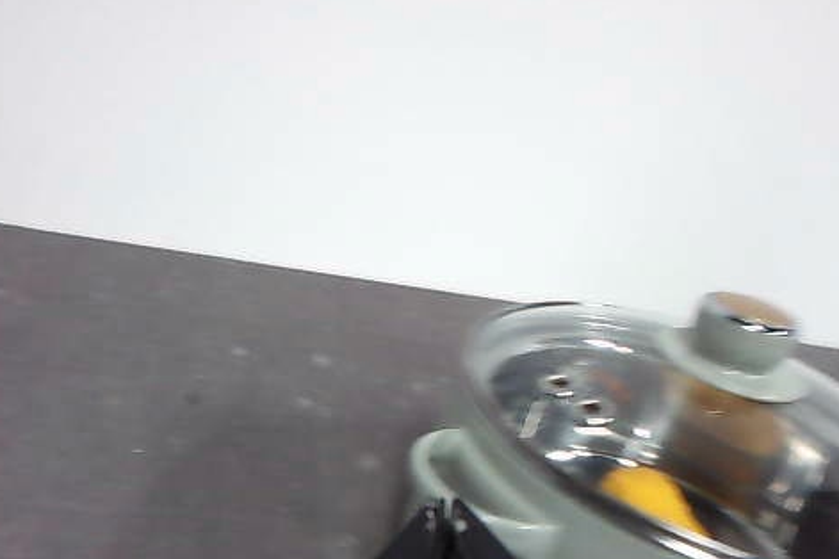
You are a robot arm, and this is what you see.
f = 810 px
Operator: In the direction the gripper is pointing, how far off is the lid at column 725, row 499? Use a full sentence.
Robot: Projected onto the approach axis, the distance from the fingertips to the lid at column 725, row 499 comes to 271 mm.
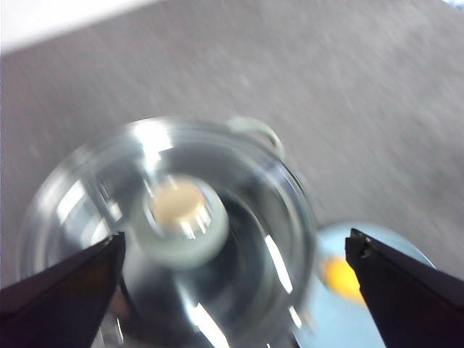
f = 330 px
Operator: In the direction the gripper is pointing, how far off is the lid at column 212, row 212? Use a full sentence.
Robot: Projected onto the approach axis, the distance from the fingertips to the lid at column 212, row 212 comes to 113 mm.
